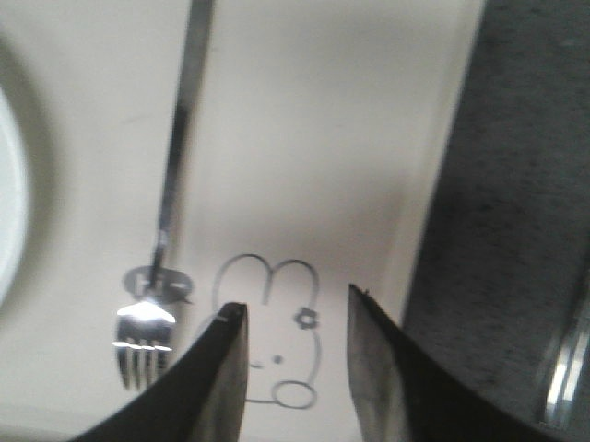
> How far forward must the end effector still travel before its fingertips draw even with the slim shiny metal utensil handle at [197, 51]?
0.114 metres
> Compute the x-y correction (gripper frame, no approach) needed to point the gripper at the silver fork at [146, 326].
Left by 0.071 metres / down by 0.053 metres
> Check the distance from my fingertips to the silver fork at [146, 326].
0.120 metres
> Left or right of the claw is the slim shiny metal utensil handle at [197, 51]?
Left
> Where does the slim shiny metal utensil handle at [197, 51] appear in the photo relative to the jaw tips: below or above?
Above
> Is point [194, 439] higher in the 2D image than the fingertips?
No
